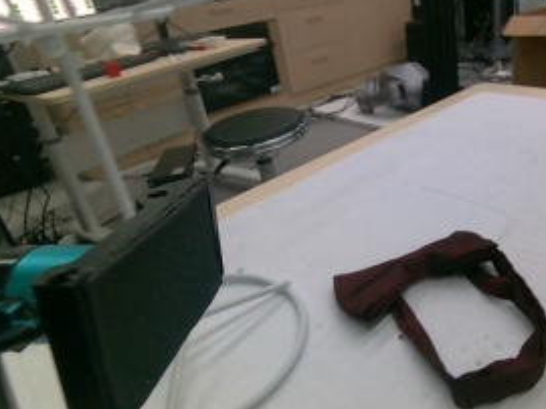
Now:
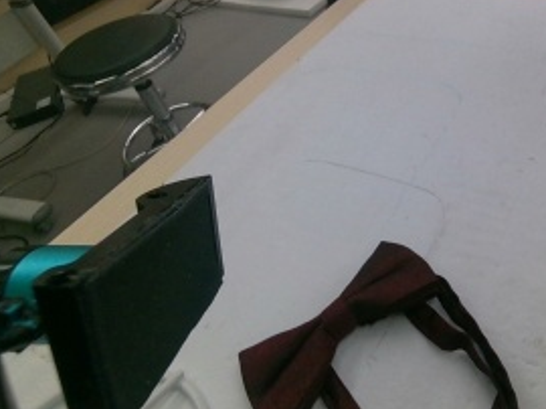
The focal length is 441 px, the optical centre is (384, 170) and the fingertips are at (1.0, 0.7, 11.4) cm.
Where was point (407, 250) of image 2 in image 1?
[475, 235]
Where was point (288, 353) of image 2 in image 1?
[372, 277]
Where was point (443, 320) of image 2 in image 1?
[496, 276]
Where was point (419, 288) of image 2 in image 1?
[480, 249]
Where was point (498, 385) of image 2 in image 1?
[536, 323]
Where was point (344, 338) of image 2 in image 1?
[416, 282]
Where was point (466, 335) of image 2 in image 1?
[513, 284]
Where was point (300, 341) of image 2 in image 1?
[383, 271]
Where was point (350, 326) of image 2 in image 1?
[422, 273]
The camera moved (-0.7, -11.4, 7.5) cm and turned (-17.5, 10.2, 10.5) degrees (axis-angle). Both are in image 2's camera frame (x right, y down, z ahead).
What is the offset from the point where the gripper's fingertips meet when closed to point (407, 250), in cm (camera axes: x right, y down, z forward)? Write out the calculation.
Match in image 1: (475, 235)
Lens distortion: small
Without the rotation = (475, 235) rotated by (17.5, -10.2, -10.5) degrees = (393, 89)
Shift in y = 89 - 250 = -161 px
Pixels from centre = 89 - 170 = -81 px
Depth = (focal length * move down - pixels from centre * move ahead) / shift = (441 * (-11.4) - (-81) * 7.5) / (-161) = (-5027.4 - (-607.5)) / (-161) = -4419.9 / (-161) = 27.5 cm
Right of the camera = (x - centre x) * depth / focal length = (407 - 384) * 27.5 / 441 = 1.4 cm
Down from the camera = (y - centre y) * depth / focal length = (250 - 170) * 27.5 / 441 = 5.0 cm
From the fingertips = (right, down, depth) - fingertips = (1.4, 5.0, 27.5) - (1.0, 0.7, 11.4) = (0.4, 4.3, 16.1) cm
Is that point where the fingertips would close? no
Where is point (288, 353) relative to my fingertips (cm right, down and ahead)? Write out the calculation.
Match in image 1: (372, 277)
Lens distortion: small
Without the rotation = (372, 277) rotated by (17.5, -10.2, -10.5) degrees = (301, 149)
Shift in y = 149 - 353 = -204 px
Pixels from centre = 149 - 170 = -21 px
Depth = (focal length * move down - pixels from centre * move ahead) / shift = (441 * (-11.4) - (-21) * 7.5) / (-204) = (-5027.4 - (-157.5)) / (-204) = -4869.9 / (-204) = 23.9 cm
Right of the camera = (x - centre x) * depth / focal length = (288 - 384) * 23.9 / 441 = -5.2 cm
Down from the camera = (y - centre y) * depth / focal length = (353 - 170) * 23.9 / 441 = 9.9 cm
From the fingertips = (right, down, depth) - fingertips = (-5.2, 9.9, 23.9) - (1.0, 0.7, 11.4) = (-6.2, 9.2, 12.5) cm
Is that point where the fingertips would close? no
